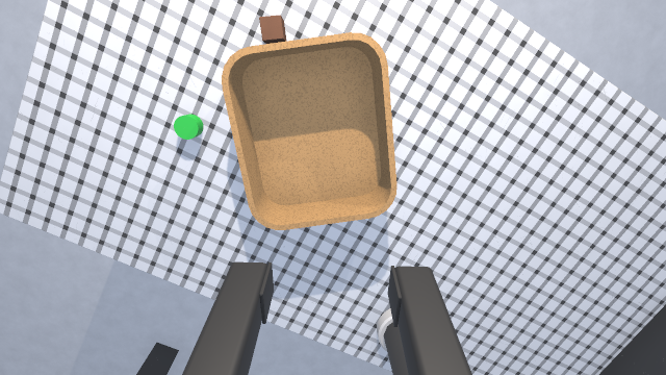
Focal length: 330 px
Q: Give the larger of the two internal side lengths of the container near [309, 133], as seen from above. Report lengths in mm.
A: 202
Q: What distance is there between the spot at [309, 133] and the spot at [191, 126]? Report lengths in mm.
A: 153
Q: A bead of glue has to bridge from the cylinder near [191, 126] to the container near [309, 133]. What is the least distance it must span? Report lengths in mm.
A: 57
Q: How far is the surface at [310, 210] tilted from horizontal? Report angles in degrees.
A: 90
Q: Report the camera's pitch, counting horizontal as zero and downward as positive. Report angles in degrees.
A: 72
